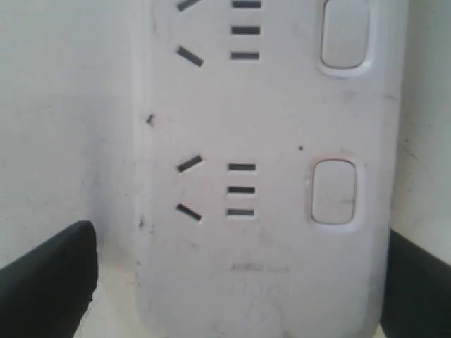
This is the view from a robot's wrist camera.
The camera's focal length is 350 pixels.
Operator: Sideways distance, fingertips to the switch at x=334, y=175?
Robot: Right: 2.6 cm.
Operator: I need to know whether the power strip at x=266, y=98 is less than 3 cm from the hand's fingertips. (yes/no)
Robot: No.
